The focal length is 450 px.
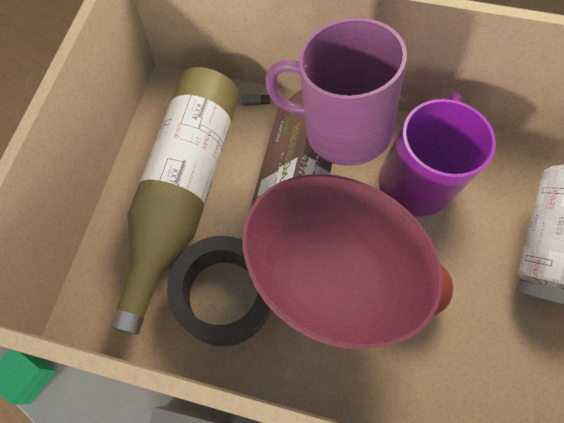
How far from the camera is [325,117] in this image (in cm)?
37.6

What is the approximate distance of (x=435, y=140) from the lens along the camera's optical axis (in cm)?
53.5

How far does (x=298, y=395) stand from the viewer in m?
0.453

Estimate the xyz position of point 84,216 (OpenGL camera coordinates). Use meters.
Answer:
(-0.228, -0.006, -0.497)

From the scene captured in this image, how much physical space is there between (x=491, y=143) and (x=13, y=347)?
0.453 m

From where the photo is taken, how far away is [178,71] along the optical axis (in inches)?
23.63

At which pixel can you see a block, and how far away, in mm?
(19, 377), 413 mm

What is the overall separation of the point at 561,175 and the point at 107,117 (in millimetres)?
478

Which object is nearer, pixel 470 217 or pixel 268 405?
pixel 268 405

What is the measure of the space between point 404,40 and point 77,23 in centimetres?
33.1

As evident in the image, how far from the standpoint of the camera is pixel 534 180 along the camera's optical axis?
0.556 m

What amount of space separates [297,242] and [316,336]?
0.397 ft

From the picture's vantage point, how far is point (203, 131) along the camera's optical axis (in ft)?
1.589

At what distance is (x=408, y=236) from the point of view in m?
0.412

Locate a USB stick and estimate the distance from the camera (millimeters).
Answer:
(254, 100), 576 millimeters

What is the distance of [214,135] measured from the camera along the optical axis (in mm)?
494

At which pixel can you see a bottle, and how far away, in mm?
(174, 185), 454 mm

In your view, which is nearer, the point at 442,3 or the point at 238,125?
the point at 442,3

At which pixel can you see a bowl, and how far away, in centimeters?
(342, 262), 42.0 centimeters

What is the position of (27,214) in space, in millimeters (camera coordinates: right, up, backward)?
(-232, -3, -390)

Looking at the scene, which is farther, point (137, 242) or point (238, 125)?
point (238, 125)
